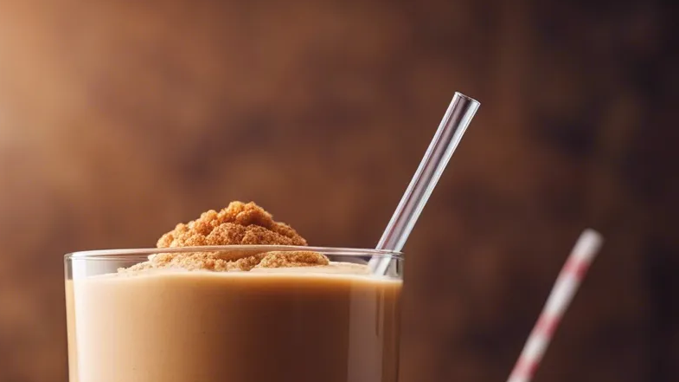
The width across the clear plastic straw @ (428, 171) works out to 7mm.
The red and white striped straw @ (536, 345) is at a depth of 704mm.
